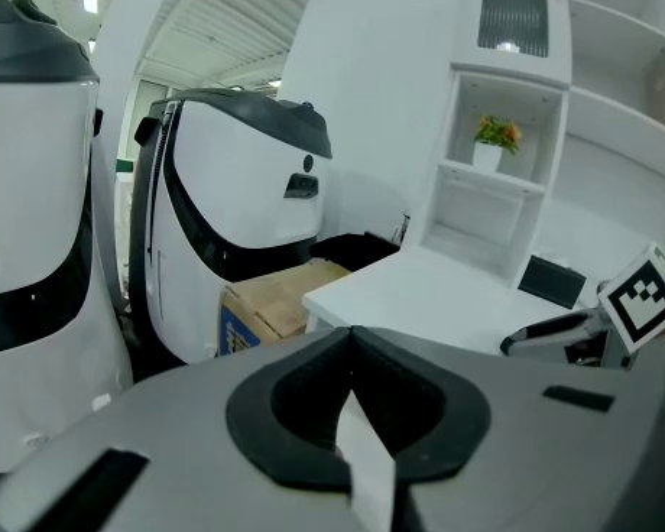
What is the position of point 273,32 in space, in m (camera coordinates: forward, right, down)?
(1.760, -0.832, -2.890)

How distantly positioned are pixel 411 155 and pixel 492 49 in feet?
1.450

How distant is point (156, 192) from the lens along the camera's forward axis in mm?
500

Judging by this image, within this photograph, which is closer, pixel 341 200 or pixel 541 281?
pixel 541 281

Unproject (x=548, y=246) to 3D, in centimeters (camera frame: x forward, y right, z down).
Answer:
(49.6, 66.8, -3.0)

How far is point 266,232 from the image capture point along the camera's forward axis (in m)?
0.560

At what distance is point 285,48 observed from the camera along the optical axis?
213.8 cm

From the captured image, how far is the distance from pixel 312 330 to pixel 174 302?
50.4cm

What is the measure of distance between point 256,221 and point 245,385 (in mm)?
508

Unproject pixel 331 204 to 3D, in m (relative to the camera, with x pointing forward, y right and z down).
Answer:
(0.945, -0.005, -0.274)

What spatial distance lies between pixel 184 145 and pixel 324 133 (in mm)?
419

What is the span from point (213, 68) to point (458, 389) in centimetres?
531.3

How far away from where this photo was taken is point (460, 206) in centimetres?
63.0

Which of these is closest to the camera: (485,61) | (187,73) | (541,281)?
(485,61)

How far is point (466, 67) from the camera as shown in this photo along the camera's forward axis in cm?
32.6

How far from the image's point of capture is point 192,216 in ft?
1.566

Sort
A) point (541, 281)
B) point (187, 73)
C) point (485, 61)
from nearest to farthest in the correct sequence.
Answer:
point (485, 61) → point (541, 281) → point (187, 73)

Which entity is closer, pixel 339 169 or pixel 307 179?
pixel 307 179

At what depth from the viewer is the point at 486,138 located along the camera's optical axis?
0.384 meters

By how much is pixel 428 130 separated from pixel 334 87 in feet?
1.720

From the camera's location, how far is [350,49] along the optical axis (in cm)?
70.9

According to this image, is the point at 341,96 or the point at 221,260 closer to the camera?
the point at 221,260

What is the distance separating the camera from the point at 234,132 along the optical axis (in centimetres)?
41.3
